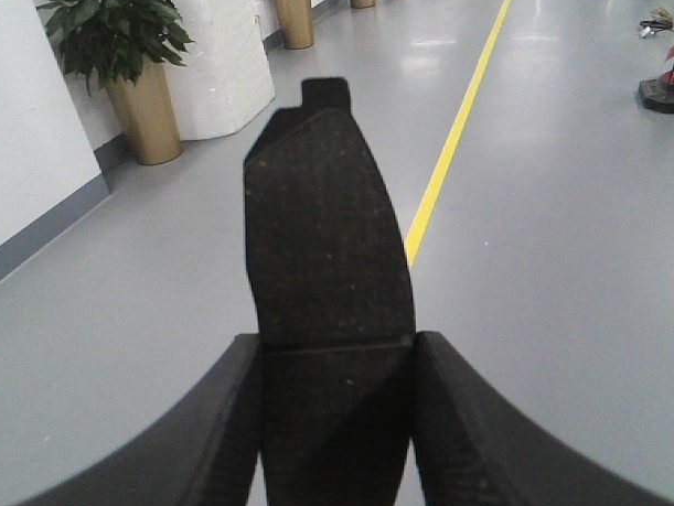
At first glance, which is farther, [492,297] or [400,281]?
[492,297]

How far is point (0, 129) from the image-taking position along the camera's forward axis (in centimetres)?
207.0

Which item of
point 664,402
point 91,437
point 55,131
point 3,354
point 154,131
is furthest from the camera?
point 154,131

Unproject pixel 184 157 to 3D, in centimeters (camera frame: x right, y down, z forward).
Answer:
(-80.8, -51.0, 287.9)

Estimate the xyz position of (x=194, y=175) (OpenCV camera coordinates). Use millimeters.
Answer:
(-696, -378, 2653)

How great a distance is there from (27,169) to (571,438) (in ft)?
7.040

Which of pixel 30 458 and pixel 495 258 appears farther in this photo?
pixel 495 258

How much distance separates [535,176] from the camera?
2211 millimetres

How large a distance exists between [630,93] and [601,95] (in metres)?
0.143

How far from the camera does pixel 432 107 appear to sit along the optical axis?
9.722ft

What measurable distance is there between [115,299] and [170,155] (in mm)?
1197

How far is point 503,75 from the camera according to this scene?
10.677 feet

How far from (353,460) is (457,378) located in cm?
4.8

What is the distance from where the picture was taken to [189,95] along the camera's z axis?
2910mm

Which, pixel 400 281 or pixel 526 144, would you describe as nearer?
pixel 400 281

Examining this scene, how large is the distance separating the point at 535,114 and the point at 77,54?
7.193 feet

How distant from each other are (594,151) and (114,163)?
7.676ft

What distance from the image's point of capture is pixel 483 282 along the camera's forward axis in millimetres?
1708

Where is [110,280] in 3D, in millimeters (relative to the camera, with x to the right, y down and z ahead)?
(-821, 100, 1989)

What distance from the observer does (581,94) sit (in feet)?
9.430

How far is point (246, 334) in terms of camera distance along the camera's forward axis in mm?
130

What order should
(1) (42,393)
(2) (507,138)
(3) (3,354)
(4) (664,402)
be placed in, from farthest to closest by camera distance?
1. (2) (507,138)
2. (3) (3,354)
3. (1) (42,393)
4. (4) (664,402)

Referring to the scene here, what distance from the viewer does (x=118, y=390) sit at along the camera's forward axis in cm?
152.7
